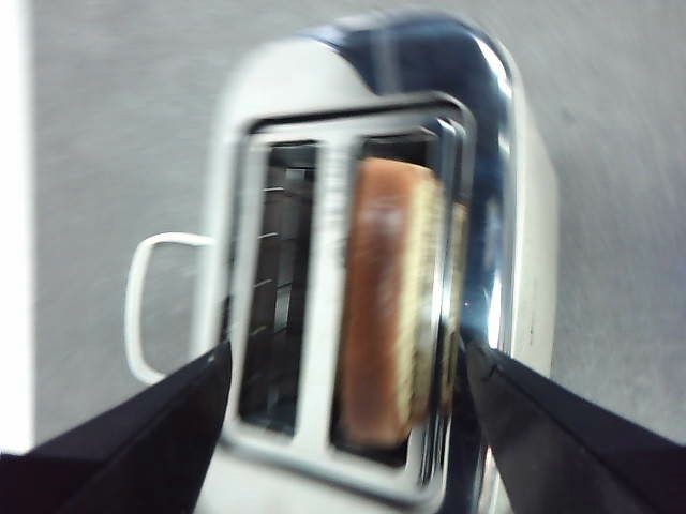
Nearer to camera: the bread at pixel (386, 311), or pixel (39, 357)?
The bread at pixel (386, 311)
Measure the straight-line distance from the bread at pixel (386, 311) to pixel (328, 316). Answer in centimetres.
5.5 cm
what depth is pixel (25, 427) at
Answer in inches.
24.1 in
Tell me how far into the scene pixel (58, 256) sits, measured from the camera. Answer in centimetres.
63.1 cm
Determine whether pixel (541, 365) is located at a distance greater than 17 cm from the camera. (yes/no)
Yes
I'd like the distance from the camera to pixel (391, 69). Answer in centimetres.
21.7 cm
